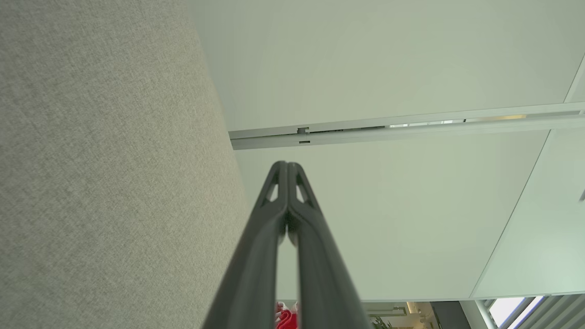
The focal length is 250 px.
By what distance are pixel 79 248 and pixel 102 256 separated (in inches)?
0.67

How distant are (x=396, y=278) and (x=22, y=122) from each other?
48.95 inches

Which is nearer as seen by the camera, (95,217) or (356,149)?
(95,217)

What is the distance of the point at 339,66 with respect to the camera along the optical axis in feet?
2.103

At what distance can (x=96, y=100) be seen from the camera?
0.470 ft

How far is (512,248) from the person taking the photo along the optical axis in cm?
95.8

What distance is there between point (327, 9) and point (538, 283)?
1358mm

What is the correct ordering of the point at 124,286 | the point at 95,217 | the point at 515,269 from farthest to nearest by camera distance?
the point at 515,269, the point at 124,286, the point at 95,217

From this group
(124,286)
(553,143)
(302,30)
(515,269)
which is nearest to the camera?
(124,286)

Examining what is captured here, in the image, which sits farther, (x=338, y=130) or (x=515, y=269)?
(x=515, y=269)

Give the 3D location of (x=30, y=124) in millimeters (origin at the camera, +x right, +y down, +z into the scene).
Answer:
(-127, -19, 109)

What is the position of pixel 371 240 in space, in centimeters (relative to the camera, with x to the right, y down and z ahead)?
(30.2, 29.0, 98.2)

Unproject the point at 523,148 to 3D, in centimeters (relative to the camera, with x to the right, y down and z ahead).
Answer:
(68.8, -4.8, 75.4)

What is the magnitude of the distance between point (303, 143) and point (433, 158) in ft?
1.312

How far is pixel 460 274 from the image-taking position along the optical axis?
106.0cm

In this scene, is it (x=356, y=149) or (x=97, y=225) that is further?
(x=356, y=149)

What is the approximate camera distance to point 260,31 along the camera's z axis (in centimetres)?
60.2

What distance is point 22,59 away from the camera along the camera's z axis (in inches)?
4.11

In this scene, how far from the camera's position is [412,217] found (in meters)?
0.911

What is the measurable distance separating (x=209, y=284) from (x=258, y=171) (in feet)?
1.954

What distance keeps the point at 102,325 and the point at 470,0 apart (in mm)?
830

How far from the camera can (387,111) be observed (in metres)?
0.711

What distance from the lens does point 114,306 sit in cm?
15.6
